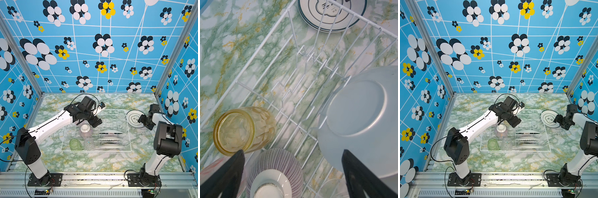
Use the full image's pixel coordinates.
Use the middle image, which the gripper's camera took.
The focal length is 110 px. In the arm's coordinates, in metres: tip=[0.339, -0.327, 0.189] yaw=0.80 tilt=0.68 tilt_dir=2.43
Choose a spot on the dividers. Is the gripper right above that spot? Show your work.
Dividers: at (306, 56)
Where the gripper would land: (295, 131)
Gap right in the picture ≈ 0.034 m
Gap up in the picture ≈ 0.178 m
Picture right, in the arm's axes = (cos(yaw), sin(yaw)) = (cos(0.80), sin(0.80)) = (0.697, 0.717)
Picture up, in the arm's axes = (-sin(yaw), cos(yaw)) = (-0.717, 0.697)
Move = gap right × picture right + gap up × picture up = 0.034 × (0.697, 0.717) + 0.178 × (-0.717, 0.697) = (-0.104, 0.148) m
New position = tip + move = (0.339, -0.327) + (-0.104, 0.148) = (0.235, -0.179) m
Length of the move = √((-0.104)² + 0.148²) = 0.181 m
Lined up (within 0.02 m)? 0.181 ≥ 0.02, so no
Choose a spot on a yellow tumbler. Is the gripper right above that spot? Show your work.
Yellow tumbler: at (243, 130)
Where the gripper would land: (295, 131)
Gap right in the picture ≈ -0.073 m
Gap up in the picture ≈ 0.013 m
Picture right, in the arm's axes = (cos(yaw), sin(yaw)) = (cos(0.80), sin(0.80)) = (0.697, 0.717)
Picture up, in the arm's axes = (-sin(yaw), cos(yaw)) = (-0.717, 0.697)
Move = gap right × picture right + gap up × picture up = -0.073 × (0.697, 0.717) + 0.013 × (-0.717, 0.697) = (-0.060, -0.043) m
New position = tip + move = (0.339, -0.327) + (-0.060, -0.043) = (0.279, -0.370) m
Length of the move = √((-0.060)² + (-0.043)²) = 0.074 m
Lined up (within 0.02 m)? 0.074 ≥ 0.02, so no
